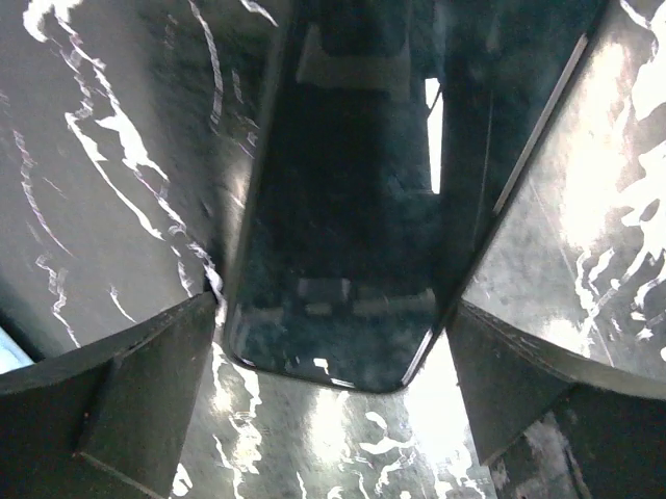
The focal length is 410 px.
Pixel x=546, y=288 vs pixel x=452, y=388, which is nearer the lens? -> pixel x=546, y=288
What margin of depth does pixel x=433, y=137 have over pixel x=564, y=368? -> approx. 1.4 inches
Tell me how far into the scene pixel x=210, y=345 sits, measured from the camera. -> approx. 5.8 inches
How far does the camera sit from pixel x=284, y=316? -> approx. 6.0 inches
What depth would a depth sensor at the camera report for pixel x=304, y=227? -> approx. 5.3 inches
